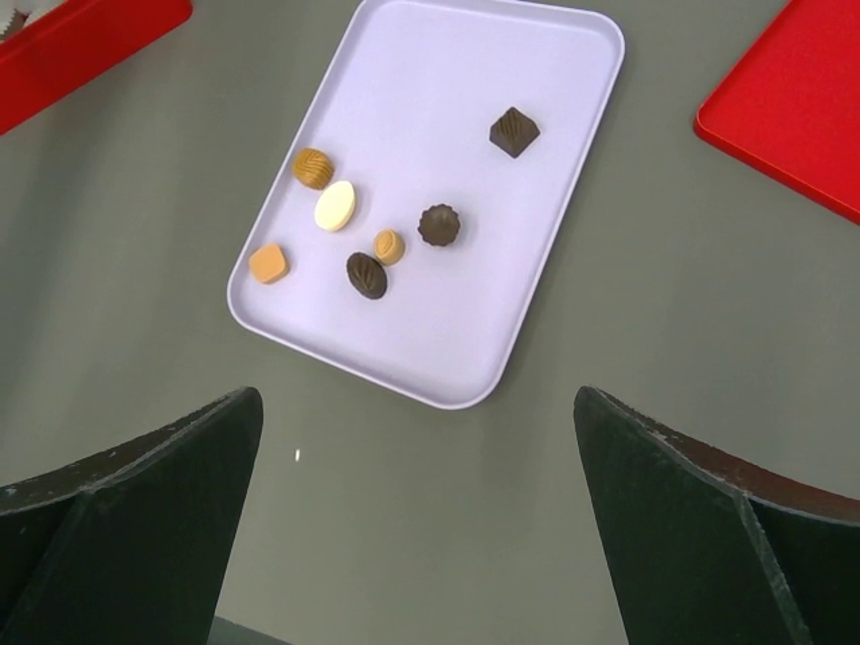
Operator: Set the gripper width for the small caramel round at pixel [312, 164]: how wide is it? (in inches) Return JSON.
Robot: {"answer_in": 1.3}
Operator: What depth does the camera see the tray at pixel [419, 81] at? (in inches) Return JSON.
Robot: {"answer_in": 16.3}
